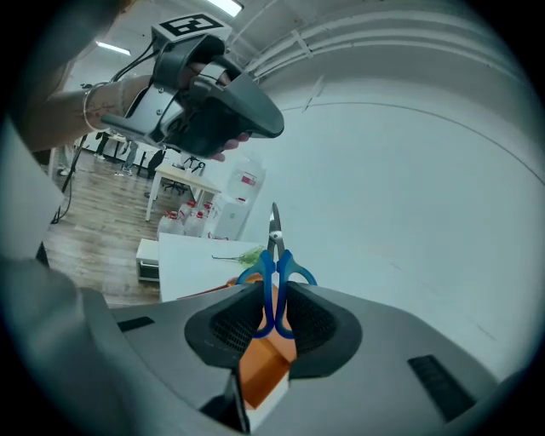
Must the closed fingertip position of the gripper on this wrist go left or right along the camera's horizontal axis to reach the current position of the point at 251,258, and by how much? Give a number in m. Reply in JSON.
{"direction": "left", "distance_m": 0.092}

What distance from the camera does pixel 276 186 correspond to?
1179 mm

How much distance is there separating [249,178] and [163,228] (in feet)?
3.18

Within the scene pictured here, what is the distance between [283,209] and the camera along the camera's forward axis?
3.488ft

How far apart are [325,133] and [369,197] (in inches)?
26.81

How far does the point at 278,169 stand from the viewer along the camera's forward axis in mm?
1209

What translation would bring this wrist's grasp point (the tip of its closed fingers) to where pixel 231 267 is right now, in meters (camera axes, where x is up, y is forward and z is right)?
(-0.141, 0.365, -0.162)

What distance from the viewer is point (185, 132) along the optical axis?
115 mm

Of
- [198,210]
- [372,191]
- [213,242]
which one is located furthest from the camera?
[198,210]

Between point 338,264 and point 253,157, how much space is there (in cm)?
117.5

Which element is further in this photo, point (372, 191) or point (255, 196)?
point (255, 196)

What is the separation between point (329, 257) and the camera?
741mm

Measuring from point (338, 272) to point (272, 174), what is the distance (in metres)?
1.01

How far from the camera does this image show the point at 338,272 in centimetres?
68.6

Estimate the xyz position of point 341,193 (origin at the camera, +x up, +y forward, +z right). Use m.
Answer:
(0.161, 0.779, 0.443)

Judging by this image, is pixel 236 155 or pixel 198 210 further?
pixel 236 155

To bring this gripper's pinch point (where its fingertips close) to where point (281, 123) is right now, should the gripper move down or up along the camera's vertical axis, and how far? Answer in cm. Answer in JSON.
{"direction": "up", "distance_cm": 16.5}

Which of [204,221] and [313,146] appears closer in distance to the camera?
[313,146]

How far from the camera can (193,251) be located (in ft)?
1.44

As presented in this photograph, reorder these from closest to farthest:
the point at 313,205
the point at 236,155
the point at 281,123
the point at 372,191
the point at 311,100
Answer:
the point at 281,123 < the point at 372,191 < the point at 313,205 < the point at 311,100 < the point at 236,155

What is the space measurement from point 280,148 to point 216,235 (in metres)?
1.13

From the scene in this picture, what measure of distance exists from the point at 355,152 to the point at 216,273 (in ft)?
3.53

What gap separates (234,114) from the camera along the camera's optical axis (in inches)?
4.50

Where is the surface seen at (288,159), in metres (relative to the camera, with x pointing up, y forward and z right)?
(0.557, 1.155, 0.132)

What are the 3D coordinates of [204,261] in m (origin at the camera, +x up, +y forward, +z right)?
(-0.158, 0.429, -0.257)

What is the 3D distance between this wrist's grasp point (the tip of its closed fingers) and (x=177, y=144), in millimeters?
179

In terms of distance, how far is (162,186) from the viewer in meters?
2.66
